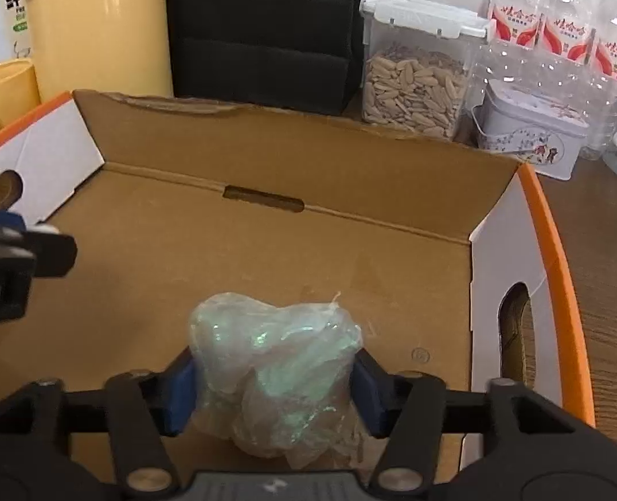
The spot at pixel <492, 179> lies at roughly 0.241 meters from the camera.
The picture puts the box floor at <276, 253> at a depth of 0.257 meters.
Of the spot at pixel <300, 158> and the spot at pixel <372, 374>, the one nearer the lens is the spot at pixel <372, 374>.
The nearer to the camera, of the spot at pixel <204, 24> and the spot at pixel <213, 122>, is the spot at pixel <213, 122>.
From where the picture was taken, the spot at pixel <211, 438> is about 0.158 meters away.
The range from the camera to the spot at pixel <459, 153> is 0.238 meters.
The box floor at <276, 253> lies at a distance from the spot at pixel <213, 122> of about 0.098 meters.
